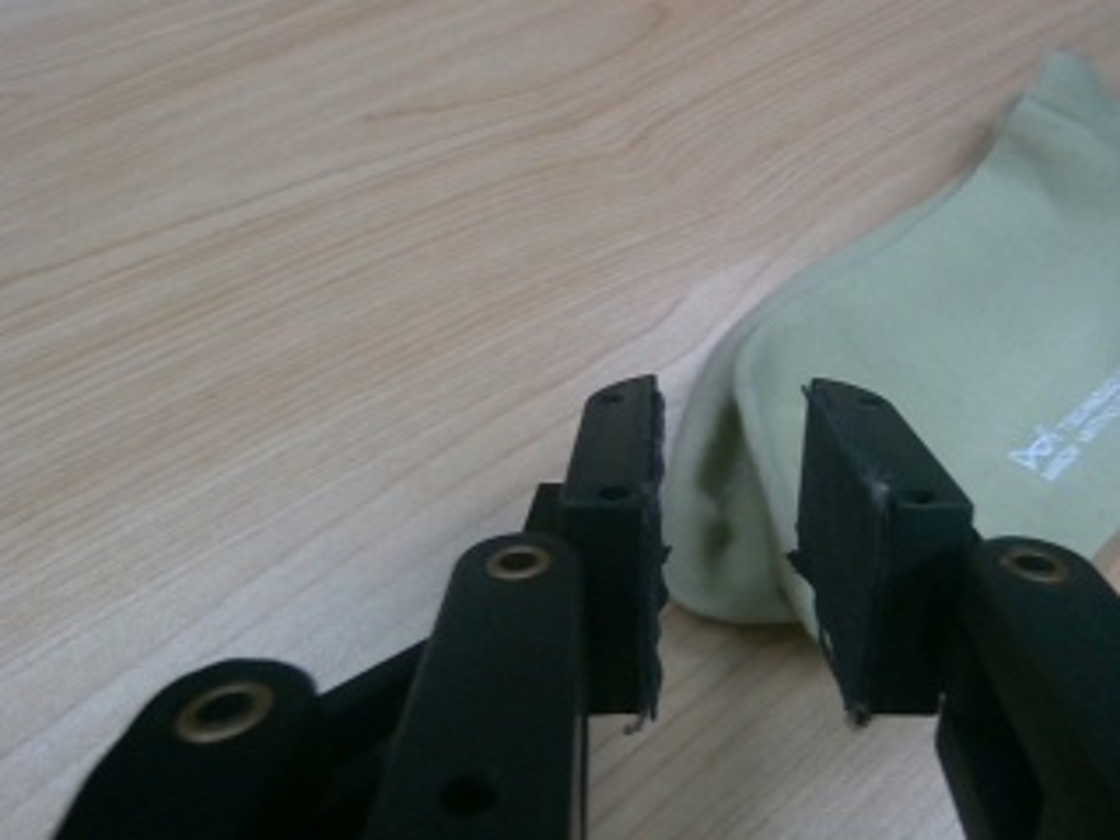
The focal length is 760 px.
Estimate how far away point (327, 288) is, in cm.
17.4
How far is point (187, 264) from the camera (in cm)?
17.6
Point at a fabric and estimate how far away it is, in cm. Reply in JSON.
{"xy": [1055, 309], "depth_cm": 17.6}
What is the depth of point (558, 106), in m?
0.210
